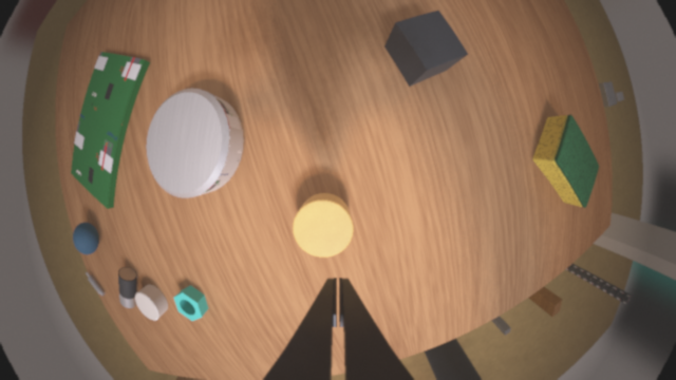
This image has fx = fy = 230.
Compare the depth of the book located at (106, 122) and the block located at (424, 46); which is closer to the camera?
The block.
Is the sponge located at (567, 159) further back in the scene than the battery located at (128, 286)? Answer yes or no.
No.
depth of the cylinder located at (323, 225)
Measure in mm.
About 155 mm.
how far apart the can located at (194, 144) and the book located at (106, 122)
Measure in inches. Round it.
About 7 in.
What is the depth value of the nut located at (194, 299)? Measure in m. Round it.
About 0.18 m.
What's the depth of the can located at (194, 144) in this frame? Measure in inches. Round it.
About 6 in.
